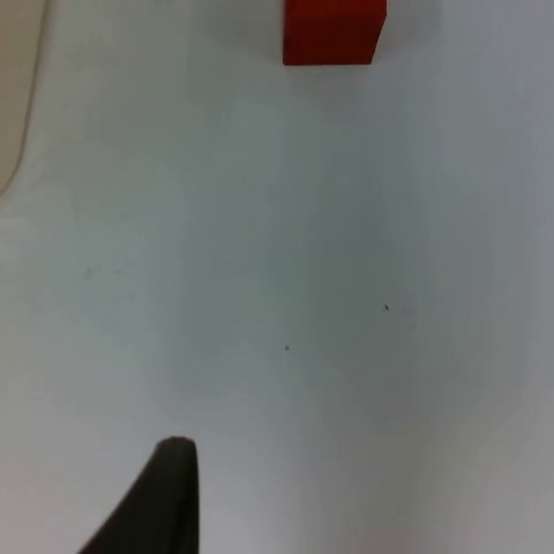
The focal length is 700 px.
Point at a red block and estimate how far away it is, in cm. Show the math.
Position in the image: (326, 31)
Edge pixels: (284, 32), (380, 32)
Size in the image = 380 - 284 = 96 px
Actual size: about 4.9 cm
Depth = focal length * actual size / size in the image = 700 * 4.9 / 96 = 35.7 cm
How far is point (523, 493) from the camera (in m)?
0.351
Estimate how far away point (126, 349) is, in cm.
37.6
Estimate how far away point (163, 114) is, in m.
0.401
